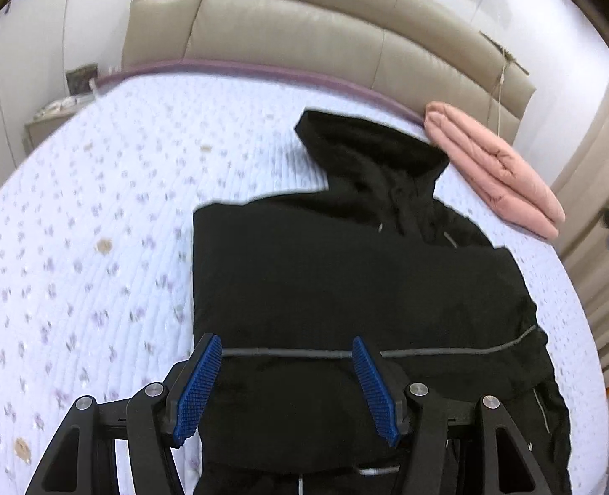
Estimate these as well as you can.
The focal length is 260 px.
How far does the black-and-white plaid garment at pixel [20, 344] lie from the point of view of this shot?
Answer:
I can't answer that: there isn't a black-and-white plaid garment in the photo.
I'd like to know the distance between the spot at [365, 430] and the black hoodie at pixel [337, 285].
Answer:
Approx. 4.6 inches
